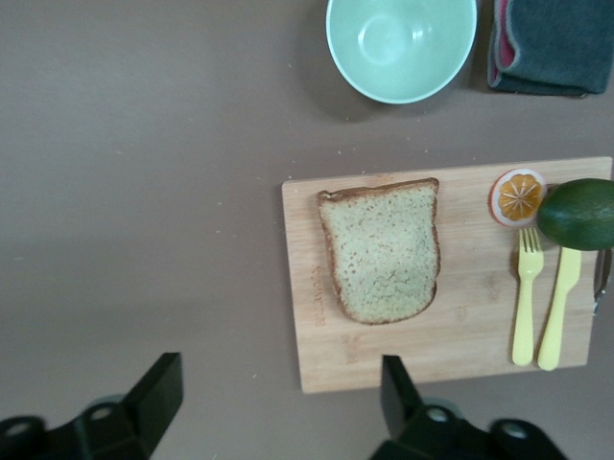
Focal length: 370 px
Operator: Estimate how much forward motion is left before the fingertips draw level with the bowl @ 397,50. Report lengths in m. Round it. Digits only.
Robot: 0.19
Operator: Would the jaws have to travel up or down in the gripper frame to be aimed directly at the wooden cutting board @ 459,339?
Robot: down
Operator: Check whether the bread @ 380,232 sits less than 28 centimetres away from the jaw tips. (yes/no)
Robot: yes
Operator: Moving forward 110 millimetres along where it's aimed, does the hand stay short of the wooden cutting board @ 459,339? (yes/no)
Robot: yes
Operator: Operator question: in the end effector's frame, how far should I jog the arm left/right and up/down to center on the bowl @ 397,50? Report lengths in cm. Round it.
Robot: right 9, then up 20
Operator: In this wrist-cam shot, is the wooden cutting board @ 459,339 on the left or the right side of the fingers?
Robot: right
